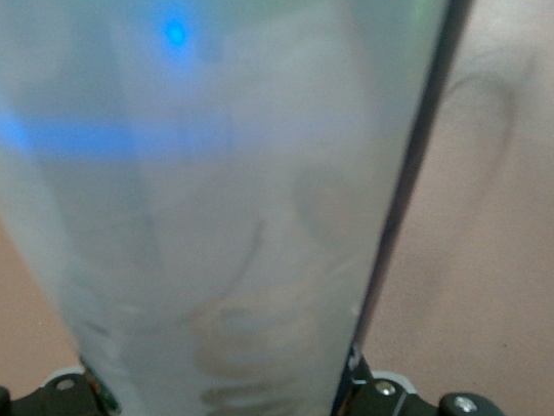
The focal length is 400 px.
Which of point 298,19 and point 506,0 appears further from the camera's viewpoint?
point 506,0

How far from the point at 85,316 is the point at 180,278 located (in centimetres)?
3.5

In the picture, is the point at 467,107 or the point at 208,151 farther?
the point at 467,107

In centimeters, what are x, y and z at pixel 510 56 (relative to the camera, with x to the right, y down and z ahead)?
(27.9, -18.1, 48.2)

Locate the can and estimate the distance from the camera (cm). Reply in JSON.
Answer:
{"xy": [208, 214], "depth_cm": 12.3}

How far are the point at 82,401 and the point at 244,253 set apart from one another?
59 mm

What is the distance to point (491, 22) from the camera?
554mm

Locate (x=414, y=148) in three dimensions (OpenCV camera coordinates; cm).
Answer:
(11.8, -5.2, 34.7)

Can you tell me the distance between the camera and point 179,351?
0.389ft

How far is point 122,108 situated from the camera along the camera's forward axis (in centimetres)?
11.8

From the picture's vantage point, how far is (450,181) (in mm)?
320

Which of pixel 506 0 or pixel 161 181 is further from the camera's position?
pixel 506 0

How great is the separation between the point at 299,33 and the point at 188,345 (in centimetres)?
10.6

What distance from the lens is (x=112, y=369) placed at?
0.119 metres

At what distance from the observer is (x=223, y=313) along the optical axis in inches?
4.78

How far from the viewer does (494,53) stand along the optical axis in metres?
0.485

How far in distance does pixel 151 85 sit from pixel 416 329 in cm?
19.3

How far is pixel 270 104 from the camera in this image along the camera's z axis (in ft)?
0.415
